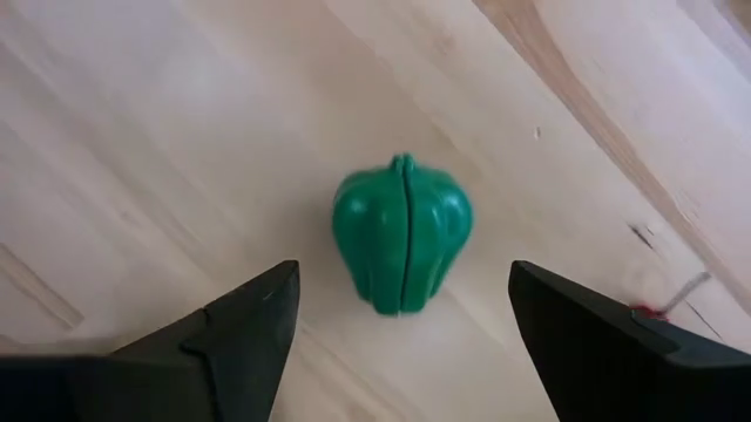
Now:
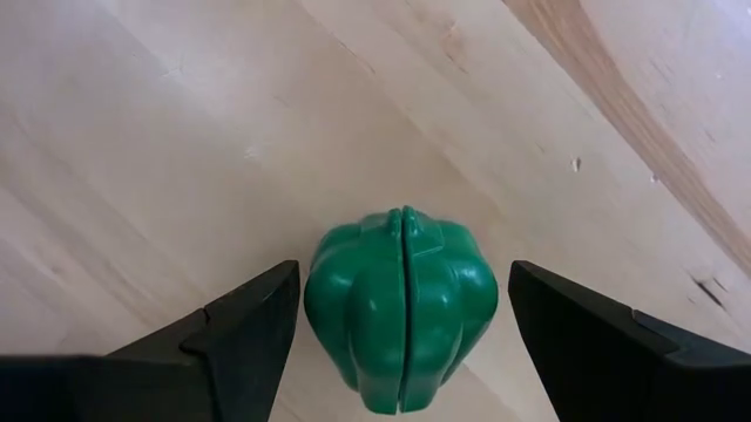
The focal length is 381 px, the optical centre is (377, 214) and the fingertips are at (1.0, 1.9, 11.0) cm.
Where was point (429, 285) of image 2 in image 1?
[424, 202]
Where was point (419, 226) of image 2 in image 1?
[416, 164]
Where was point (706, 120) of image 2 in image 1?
[635, 105]
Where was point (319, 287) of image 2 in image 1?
[343, 210]
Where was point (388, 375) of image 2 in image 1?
[393, 275]
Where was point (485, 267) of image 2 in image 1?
[464, 198]
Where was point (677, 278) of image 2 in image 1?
[616, 224]
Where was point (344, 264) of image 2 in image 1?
[360, 192]
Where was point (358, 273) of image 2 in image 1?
[372, 197]
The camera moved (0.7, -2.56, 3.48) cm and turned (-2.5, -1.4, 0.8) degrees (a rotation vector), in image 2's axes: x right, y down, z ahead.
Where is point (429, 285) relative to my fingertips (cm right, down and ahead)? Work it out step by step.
Same point in image 1: (424, 202)
Lens distortion: small
With the camera's turn undone = (424, 202) rotated by (2.5, 1.4, -0.8) degrees = (433, 185)
Parallax in y = 185 − 285 = -100 px
Pixels from centre = 185 − 214 = -29 px
Depth = (focal length × move down − pixels from centre × move ahead) / parallax = (381 × (-2.56) − (-29) × 3.48) / (-100) = (-975.36 − (-100.92)) / (-100) = -874.44 / (-100) = 8.7 cm
Right of the camera = (x − centre x) × depth / focal length = (429 − 377) × 8.7 / 381 = 1.2 cm
Down from the camera = (y − centre y) × depth / focal length = (285 − 214) × 8.7 / 381 = 1.6 cm
Offset = (right, down, depth) − fingertips = (1.2, 1.6, 8.7) − (1.0, 1.9, 11.0) = (0.2, -0.3, -2.3) cm
Would the fingertips close on that exact spot? yes
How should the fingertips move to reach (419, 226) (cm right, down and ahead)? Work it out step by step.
Same point in image 1: (416, 164)
Lens distortion: small
With the camera's turn undone = (416, 164) rotated by (2.5, 1.4, -0.8) degrees = (425, 146)
Parallax in y = 146 − 226 = -80 px
Pixels from centre = 146 − 214 = -68 px
Depth = (focal length × move down − pixels from centre × move ahead) / parallax = (381 × (-2.56) − (-68) × 3.48) / (-80) = (-975.36 − (-236.64)) / (-80) = -738.72 / (-80) = 9.2 cm
Right of the camera = (x − centre x) × depth / focal length = (419 − 377) × 9.2 / 381 = 1.0 cm
Down from the camera = (y − centre y) × depth / focal length = (226 − 214) × 9.2 / 381 = 0.3 cm
Offset = (right, down, depth) − fingertips = (1.0, 0.3, 9.2) − (1.0, 1.9, 11.0) = (0.0, -1.6, -1.8) cm
Would the fingertips close on that exact spot? no
